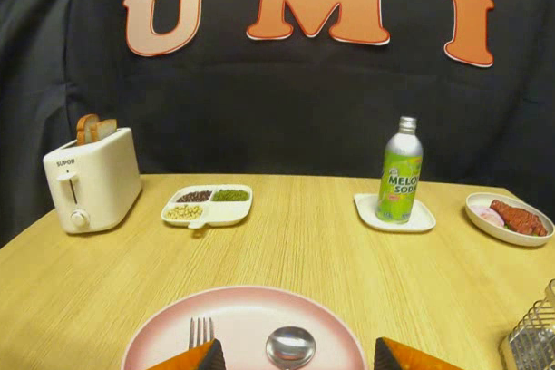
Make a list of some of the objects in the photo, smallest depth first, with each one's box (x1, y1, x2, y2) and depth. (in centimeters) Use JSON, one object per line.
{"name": "white toaster", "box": [43, 128, 141, 234], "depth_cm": 39.8}
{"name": "green soda bottle", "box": [375, 117, 423, 224], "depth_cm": 41.8}
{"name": "bread slice", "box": [76, 114, 100, 145], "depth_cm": 42.5}
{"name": "brown cooked meat", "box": [491, 200, 547, 237], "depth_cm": 44.7}
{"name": "white divided dish", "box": [161, 184, 253, 229], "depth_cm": 48.7}
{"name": "white divided dish", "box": [354, 193, 435, 233], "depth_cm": 49.6}

